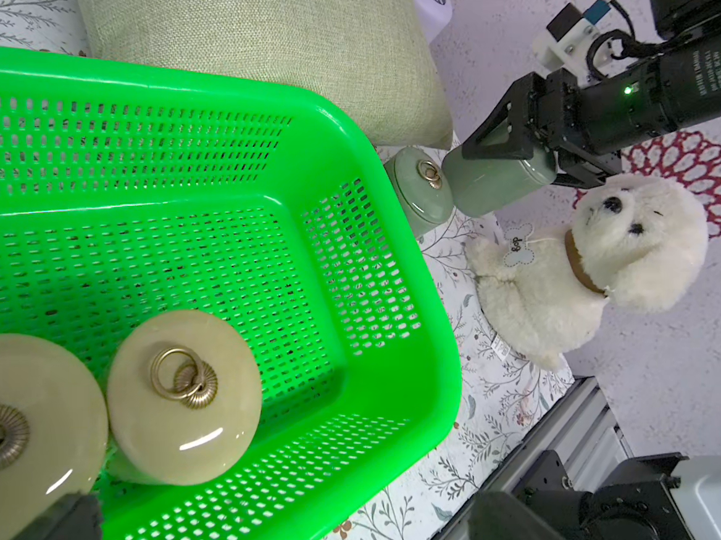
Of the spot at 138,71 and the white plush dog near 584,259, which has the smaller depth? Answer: spot at 138,71
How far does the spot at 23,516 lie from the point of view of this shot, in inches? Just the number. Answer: 5.0
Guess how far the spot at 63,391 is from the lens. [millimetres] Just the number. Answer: 149
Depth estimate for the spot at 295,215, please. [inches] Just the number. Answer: 15.5
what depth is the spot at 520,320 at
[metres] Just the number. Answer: 0.540
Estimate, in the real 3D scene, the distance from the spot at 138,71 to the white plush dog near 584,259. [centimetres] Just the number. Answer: 46.3
